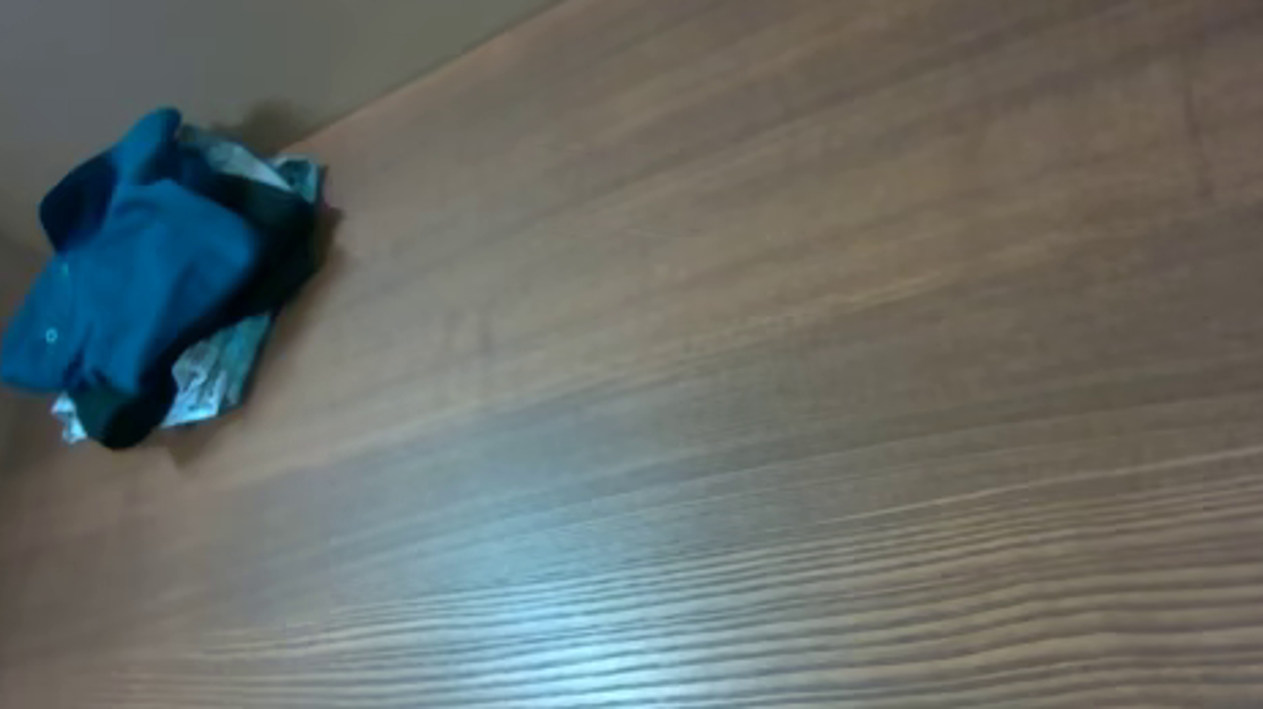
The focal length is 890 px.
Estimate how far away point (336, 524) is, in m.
0.63
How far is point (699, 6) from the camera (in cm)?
64.8
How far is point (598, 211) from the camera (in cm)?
61.9
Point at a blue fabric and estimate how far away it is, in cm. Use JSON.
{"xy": [154, 254], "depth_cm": 71.3}
